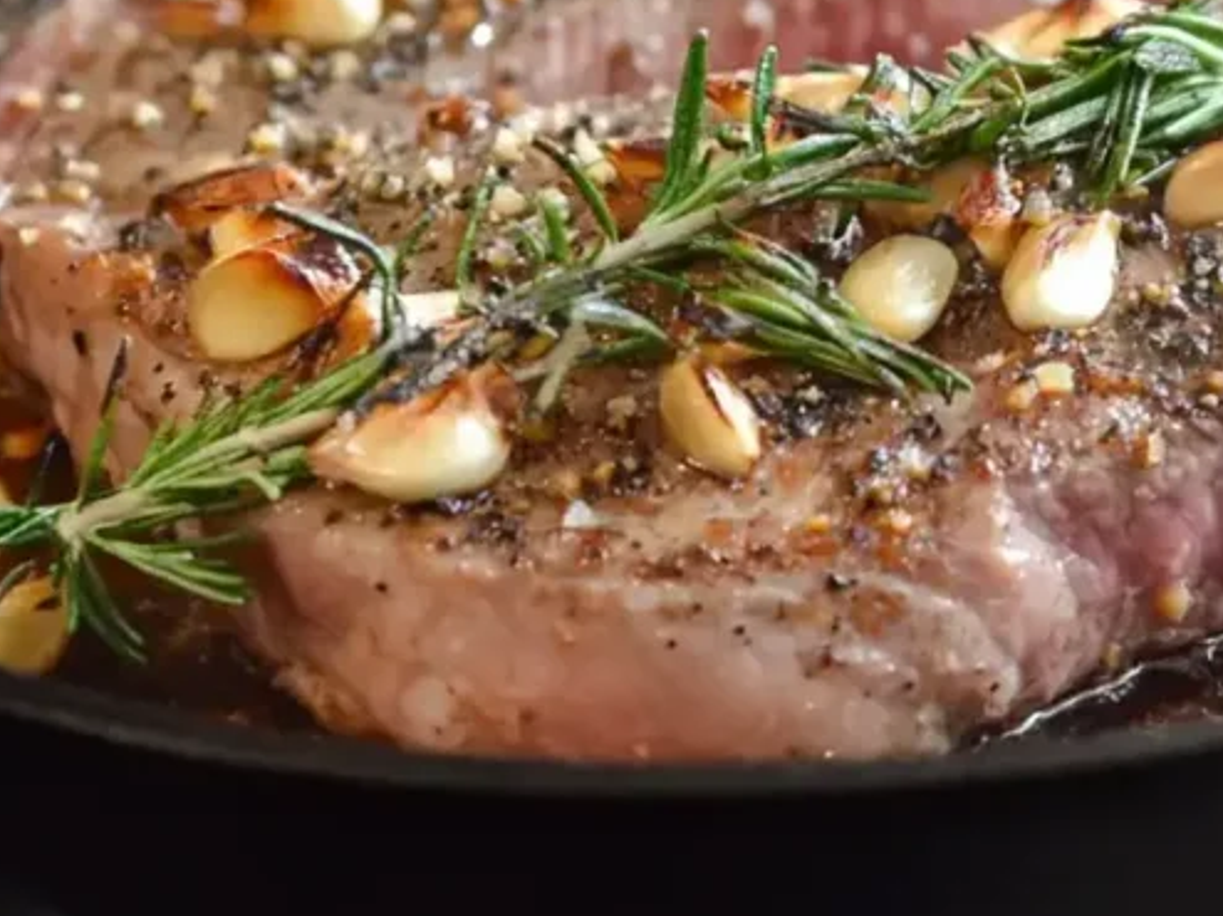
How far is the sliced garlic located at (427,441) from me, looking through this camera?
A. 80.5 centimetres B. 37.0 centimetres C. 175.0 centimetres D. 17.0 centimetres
B.
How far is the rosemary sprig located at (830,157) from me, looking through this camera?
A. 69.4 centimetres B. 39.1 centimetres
B.
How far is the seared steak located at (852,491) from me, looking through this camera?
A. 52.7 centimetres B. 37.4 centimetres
B.
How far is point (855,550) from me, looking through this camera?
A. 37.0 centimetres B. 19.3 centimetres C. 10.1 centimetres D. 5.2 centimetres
A.
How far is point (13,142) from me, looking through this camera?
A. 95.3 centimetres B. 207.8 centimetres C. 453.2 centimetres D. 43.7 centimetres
D.
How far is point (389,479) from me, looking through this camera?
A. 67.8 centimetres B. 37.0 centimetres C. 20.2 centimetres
B.
